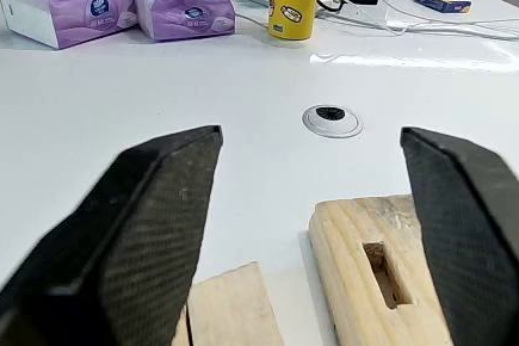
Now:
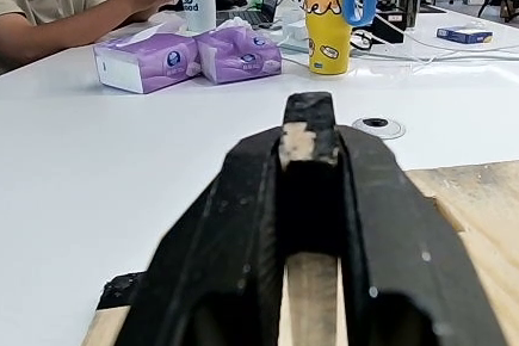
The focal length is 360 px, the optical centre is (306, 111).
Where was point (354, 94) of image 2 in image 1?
[313, 71]
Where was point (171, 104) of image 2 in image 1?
[91, 66]
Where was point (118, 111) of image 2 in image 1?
[22, 72]
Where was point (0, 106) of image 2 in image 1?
out of view
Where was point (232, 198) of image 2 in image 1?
on the gripper
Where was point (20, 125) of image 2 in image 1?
out of view
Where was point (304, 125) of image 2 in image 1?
moved
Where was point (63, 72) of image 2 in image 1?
out of view
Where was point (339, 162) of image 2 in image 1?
on the gripper
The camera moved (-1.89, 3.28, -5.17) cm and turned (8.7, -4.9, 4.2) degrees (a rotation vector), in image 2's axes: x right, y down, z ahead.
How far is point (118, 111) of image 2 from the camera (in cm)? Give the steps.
Same point in image 1: (22, 72)
Lens distortion: small
With the camera's turn undone = (22, 72) rotated by (-8.7, 4.9, -4.2) degrees = (69, 146)
Shift in x = 69 − 118 = -49 px
Pixels from centre = 69 − 306 = -237 px
Depth = (focal length × move right − pixels from centre × move ahead) / shift = (360 × (-1.89) − (-237) × (-5.17)) / (-49) = (-680.4 − 1225.29) / (-49) = -1905.69 / (-49) = 38.9 cm
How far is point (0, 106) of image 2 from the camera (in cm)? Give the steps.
Same point in image 1: out of view, so can't triangulate
Estimated depth ≈ 39.5 cm
